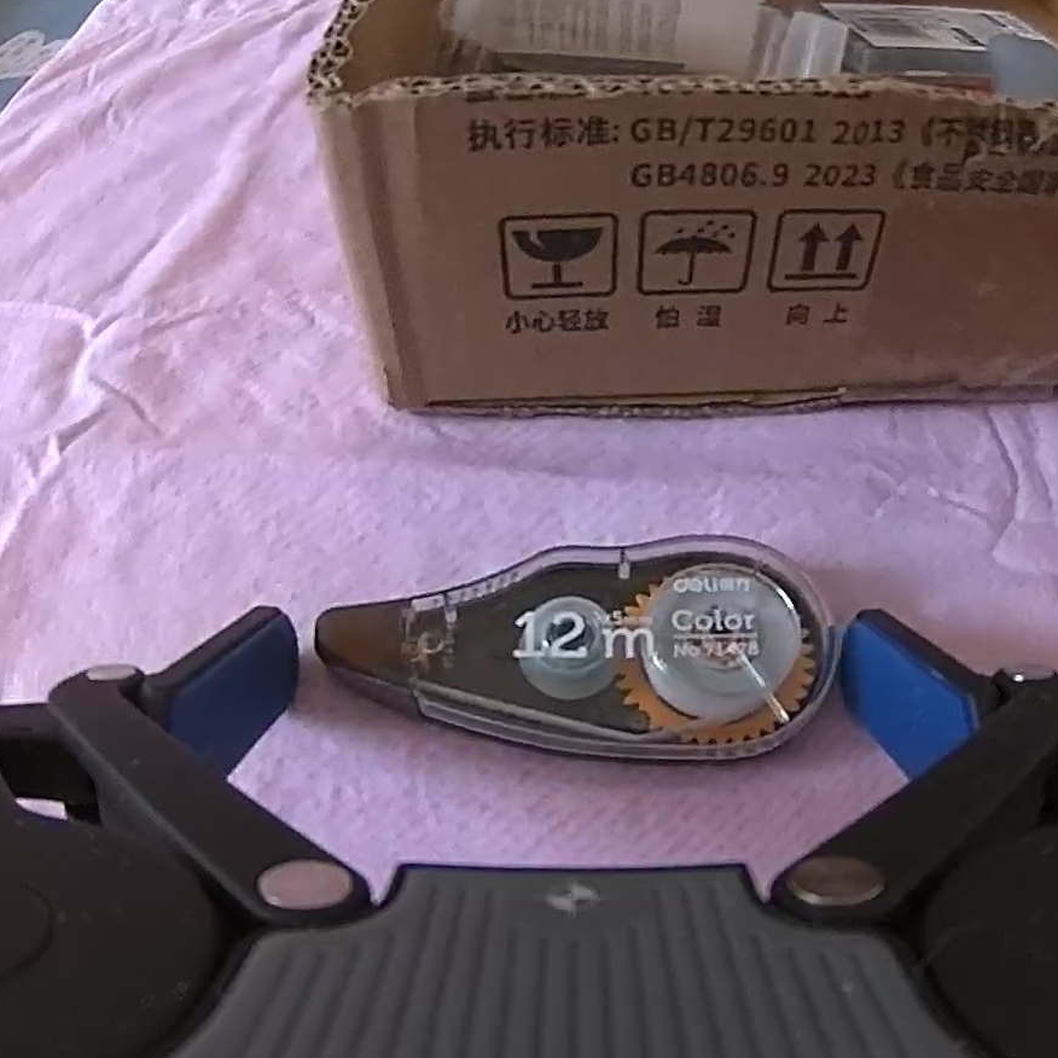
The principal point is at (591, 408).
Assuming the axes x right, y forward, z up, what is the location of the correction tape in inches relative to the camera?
(0.7, 5.3, -1.5)
